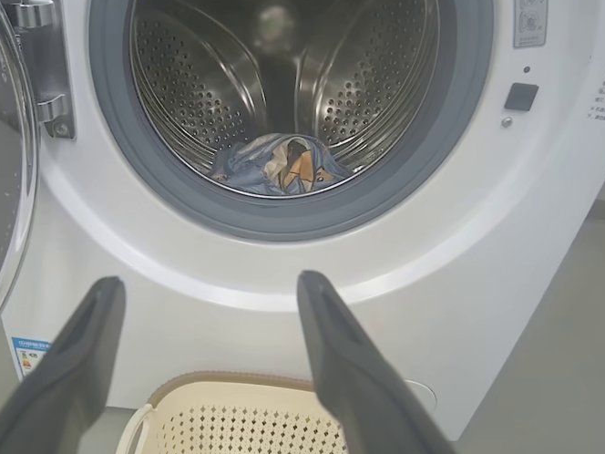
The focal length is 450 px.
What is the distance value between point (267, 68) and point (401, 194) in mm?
299

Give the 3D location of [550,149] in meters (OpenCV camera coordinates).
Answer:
(0.206, -0.066, 0.406)

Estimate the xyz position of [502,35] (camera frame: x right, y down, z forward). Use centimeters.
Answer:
(15.5, -15.0, 36.6)

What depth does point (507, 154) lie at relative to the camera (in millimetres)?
420

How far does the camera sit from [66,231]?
1.307 feet

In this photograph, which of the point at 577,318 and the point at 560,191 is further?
the point at 577,318

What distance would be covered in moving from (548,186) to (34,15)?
1.469 feet

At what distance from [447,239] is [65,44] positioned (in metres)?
0.389

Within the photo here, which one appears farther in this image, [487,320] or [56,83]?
[487,320]

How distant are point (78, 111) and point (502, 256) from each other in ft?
1.364

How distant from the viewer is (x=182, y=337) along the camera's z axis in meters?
0.483

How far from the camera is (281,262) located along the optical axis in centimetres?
46.3

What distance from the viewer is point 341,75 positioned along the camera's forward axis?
2.059ft

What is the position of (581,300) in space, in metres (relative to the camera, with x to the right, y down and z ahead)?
(0.535, 0.142, 0.956)

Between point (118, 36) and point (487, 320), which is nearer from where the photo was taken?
point (118, 36)

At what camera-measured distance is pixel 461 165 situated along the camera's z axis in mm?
424

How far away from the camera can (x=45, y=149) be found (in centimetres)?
36.9

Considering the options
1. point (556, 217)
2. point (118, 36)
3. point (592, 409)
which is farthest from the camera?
point (592, 409)

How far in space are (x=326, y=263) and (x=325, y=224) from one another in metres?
0.045

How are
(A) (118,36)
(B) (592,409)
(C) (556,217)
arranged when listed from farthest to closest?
(B) (592,409) > (C) (556,217) > (A) (118,36)

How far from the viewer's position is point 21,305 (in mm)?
442

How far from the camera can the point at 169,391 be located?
1.498 ft

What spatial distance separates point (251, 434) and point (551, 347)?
559 mm
